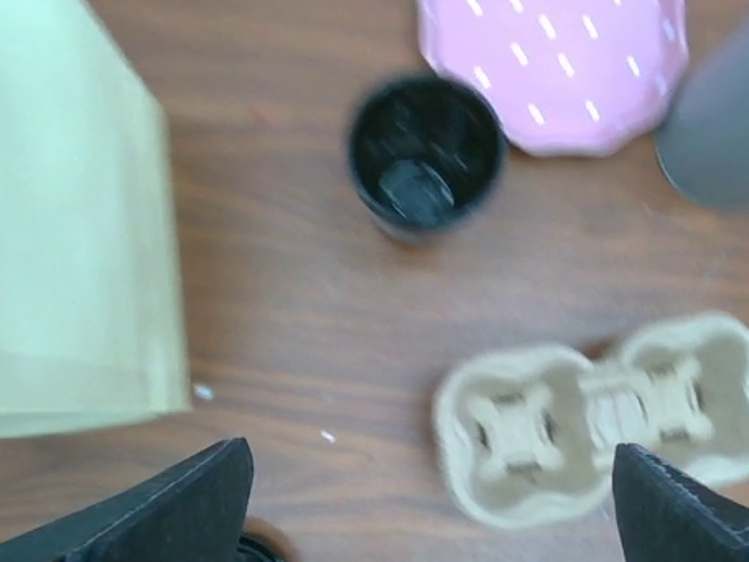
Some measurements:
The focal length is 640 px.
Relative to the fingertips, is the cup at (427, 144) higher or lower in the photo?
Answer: In the photo, the cup at (427, 144) appears higher than the fingertips.
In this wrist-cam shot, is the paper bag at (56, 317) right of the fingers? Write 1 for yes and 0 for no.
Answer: 0
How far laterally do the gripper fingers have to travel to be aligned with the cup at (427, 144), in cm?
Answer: Approximately 1.5 centimeters to the left.
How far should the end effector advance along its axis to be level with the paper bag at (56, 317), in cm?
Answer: That'd be 10.3 centimeters.
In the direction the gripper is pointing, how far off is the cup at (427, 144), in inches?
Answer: About 11.8 inches along the axis.
